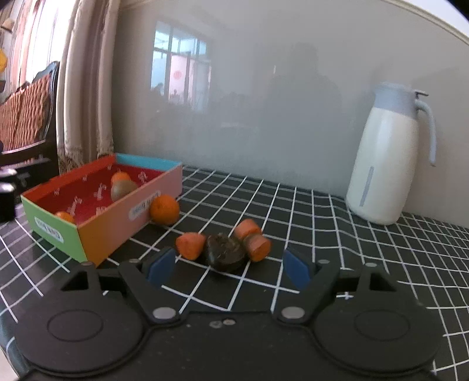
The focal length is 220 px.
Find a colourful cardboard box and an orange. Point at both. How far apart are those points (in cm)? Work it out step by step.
Colourful cardboard box: pixel (80, 192), depth ≈ 33.7 cm
Orange: pixel (165, 207), depth ≈ 28.7 cm
Gap in the image plane ≈ 19.1 cm
Depth gap = 33.7 - 28.7 = 5.0 cm
Total distance = √(gap in the image plane² + depth gap²) = √(19.1² + 5.0²) = 19.7 cm
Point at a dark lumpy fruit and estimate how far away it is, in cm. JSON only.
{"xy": [225, 253], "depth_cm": 22.8}
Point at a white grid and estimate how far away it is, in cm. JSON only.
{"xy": [341, 213], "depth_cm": 38.1}
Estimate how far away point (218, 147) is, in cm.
55.5
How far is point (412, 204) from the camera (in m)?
0.409
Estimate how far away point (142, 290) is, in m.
0.065
